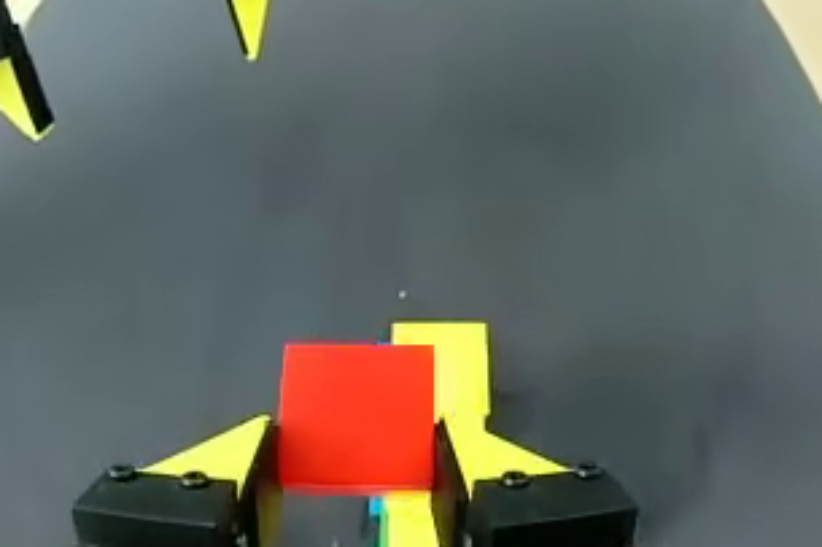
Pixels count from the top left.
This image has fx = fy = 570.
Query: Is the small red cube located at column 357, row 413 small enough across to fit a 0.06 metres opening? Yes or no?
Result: Yes.
